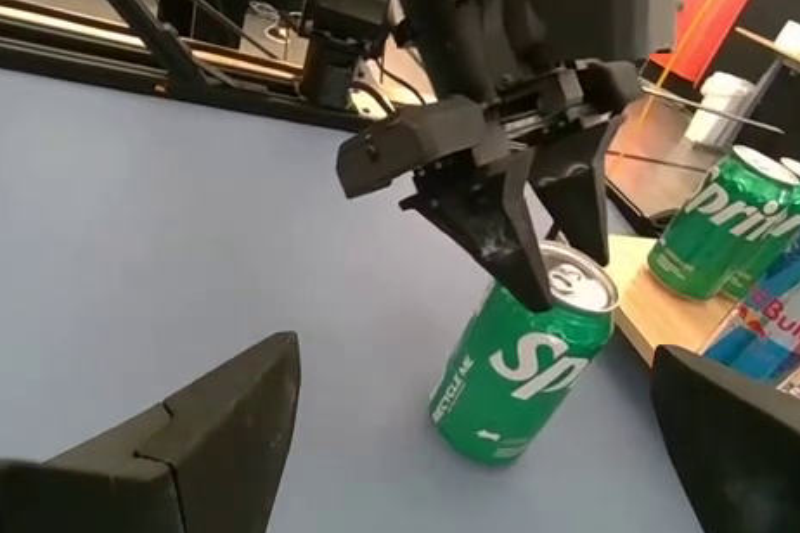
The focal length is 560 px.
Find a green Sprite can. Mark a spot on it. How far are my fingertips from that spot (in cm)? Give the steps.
Where the fingertips would meet: pixel (490, 367), depth ≈ 10.9 cm
Green Sprite can: pixel (522, 355), depth ≈ 26.8 cm
Ahead = object depth - fingertip depth = 26.8 - 10.9 = 15.9 cm
Right of the fingertips ≈ 3.0 cm
Down from the fingertips ≈ 2.2 cm
Total distance = √(ahead² + right² + down²) = √(15.9² + 3.0² + 2.2²) = 16.3 cm
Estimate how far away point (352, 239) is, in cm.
45.9
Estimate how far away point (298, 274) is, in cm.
39.8
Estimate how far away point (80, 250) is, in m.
0.34
